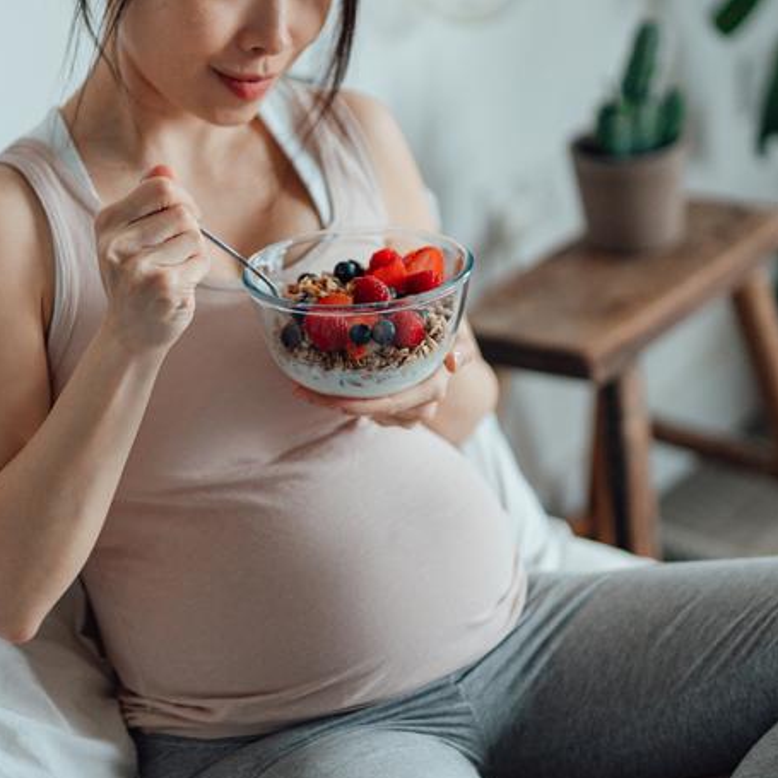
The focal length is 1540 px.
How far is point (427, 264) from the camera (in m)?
1.191
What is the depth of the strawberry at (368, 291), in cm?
113.5
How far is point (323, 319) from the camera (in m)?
1.128
